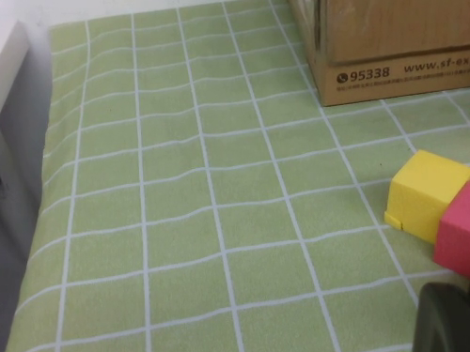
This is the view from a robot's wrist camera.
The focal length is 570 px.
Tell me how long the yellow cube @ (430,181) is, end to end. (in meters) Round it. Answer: Approximately 0.05 m.
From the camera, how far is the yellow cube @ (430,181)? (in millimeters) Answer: Approximately 328 mm.
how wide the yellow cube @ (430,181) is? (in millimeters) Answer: Approximately 34 mm.
